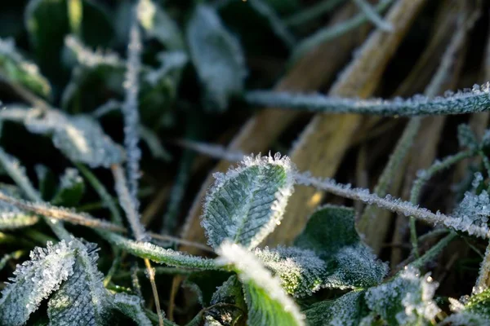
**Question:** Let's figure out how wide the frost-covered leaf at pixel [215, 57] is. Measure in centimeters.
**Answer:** 1.1 cm

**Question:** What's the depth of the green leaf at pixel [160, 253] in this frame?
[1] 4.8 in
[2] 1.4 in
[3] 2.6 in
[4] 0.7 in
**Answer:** 1

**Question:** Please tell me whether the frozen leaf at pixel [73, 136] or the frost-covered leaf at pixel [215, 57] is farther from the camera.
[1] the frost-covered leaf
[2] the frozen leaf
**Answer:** 1

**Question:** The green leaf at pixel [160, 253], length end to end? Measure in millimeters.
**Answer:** 19 mm

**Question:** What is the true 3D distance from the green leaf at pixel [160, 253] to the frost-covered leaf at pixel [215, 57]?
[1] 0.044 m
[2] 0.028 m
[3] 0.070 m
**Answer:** 3

